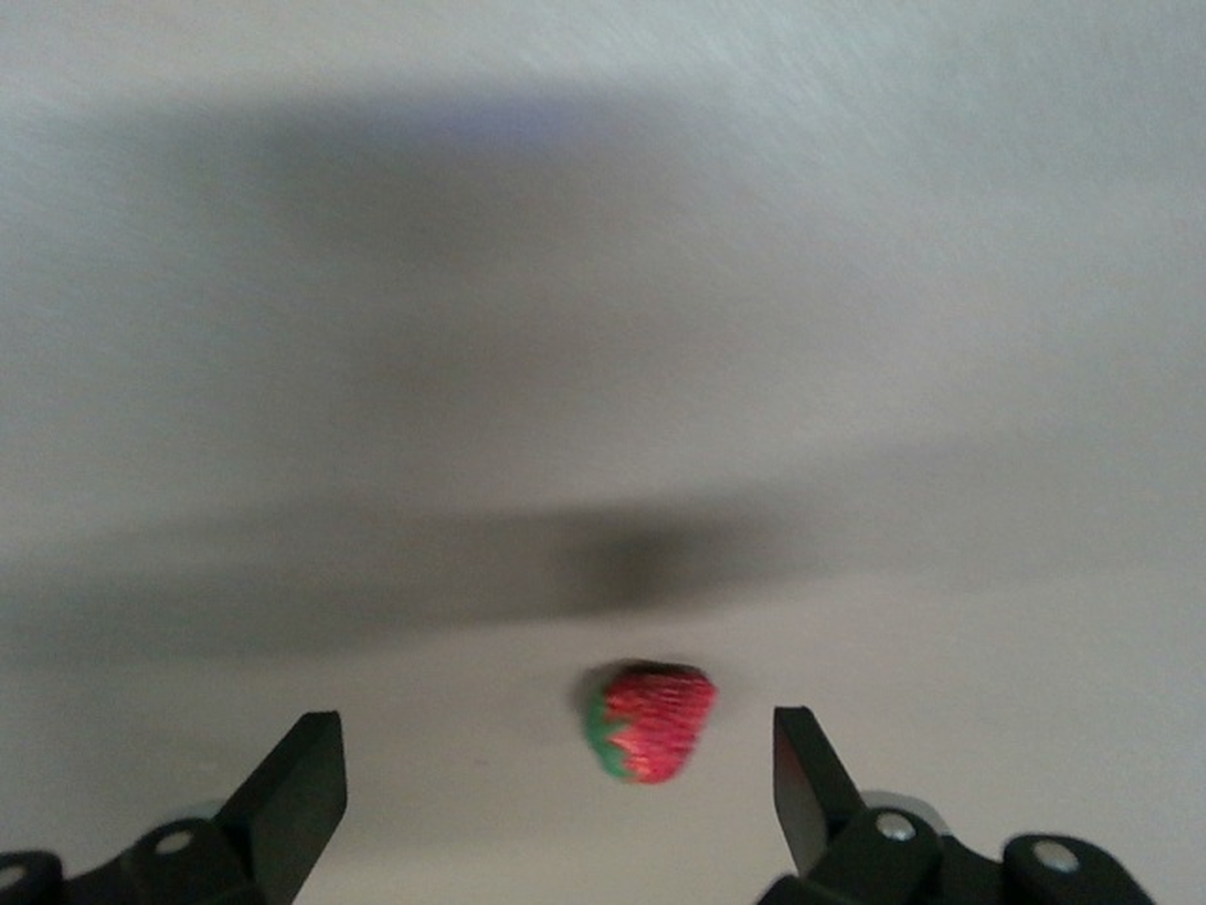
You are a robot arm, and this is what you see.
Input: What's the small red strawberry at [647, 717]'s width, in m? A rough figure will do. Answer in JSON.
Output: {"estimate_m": 0.03}
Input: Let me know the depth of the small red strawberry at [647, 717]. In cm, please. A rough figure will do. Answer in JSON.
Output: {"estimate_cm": 20}
